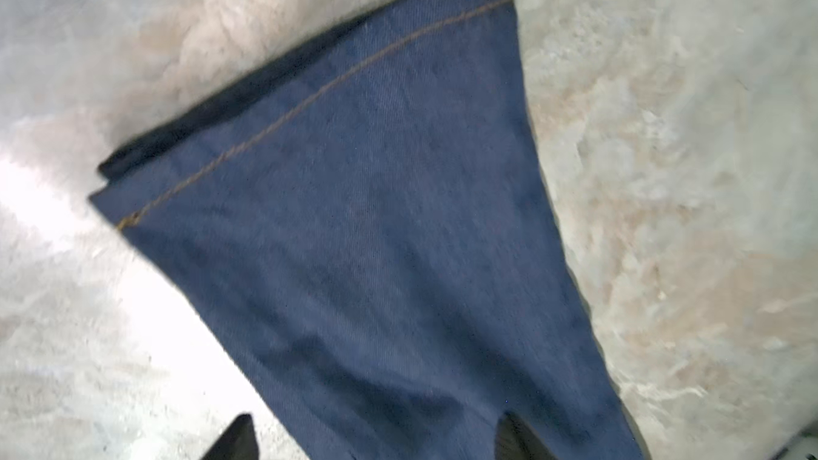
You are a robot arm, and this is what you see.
[INFO] depth to the denim: 7 inches.
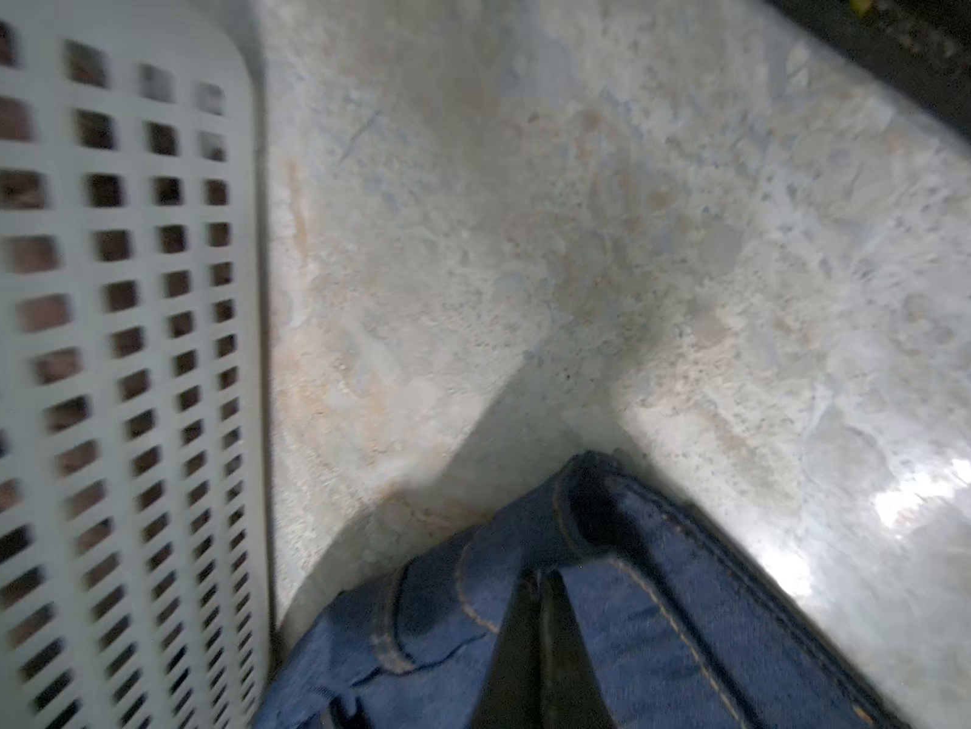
[INFO] depth to the white basket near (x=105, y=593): 4 inches.
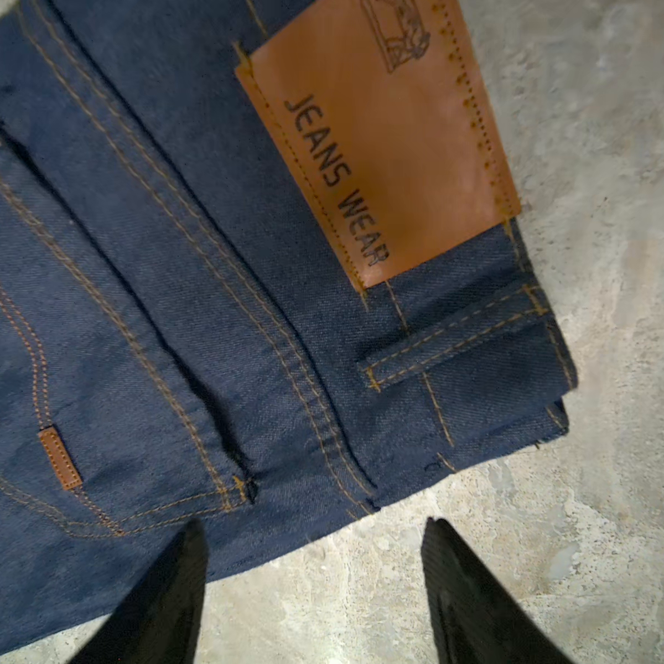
[INFO] depth to the denim: 6 inches.
